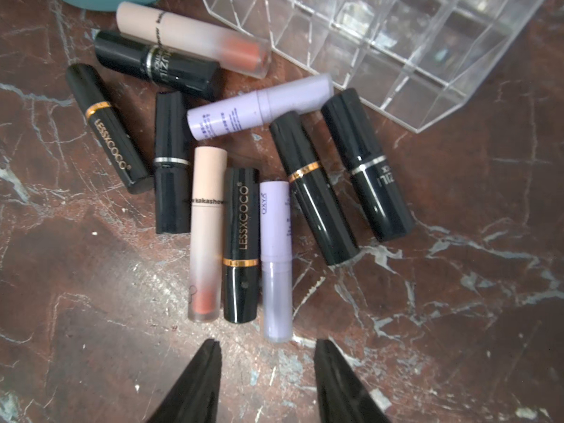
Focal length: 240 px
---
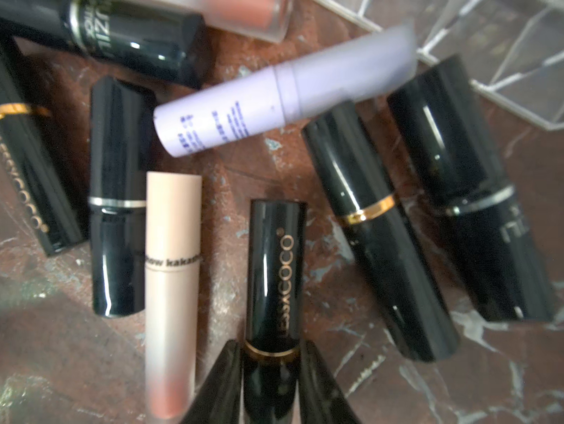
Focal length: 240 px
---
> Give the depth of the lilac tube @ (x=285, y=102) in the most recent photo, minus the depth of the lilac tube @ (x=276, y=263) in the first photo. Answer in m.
-0.054 m
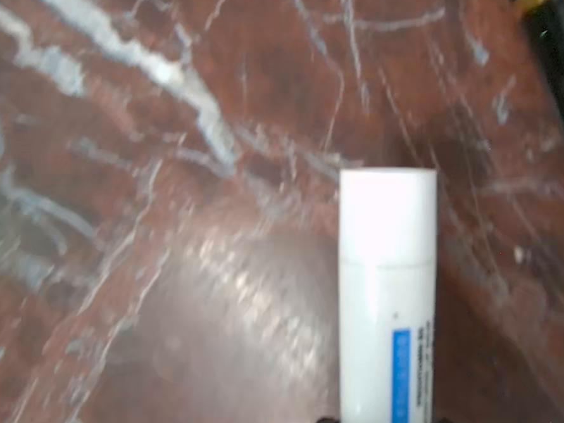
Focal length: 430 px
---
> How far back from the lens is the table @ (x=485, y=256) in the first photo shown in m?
roughly 0.138 m
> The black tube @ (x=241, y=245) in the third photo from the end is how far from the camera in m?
roughly 0.127 m
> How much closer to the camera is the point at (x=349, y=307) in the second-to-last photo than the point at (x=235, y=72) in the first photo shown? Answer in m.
0.052 m
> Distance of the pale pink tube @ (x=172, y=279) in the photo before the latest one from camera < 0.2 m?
yes
